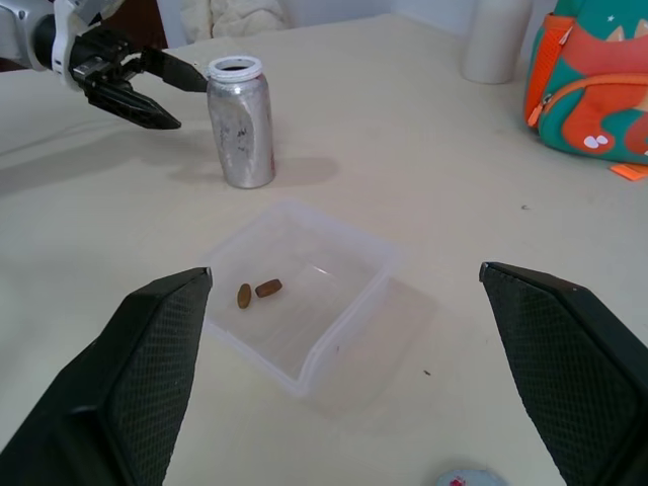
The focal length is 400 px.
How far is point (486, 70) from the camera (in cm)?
60.7
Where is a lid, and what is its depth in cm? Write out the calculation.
Pixel: (233, 68)
Endpoints: (208, 69), (261, 69)
Size in pixels = 261 - 208 = 53 px
Actual size ≈ 4.5 cm
Depth = focal length * actual size / size in pixels = 400 * 4.5 / 53 = 34.0 cm
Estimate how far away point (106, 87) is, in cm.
35.2
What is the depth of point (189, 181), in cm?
41.2
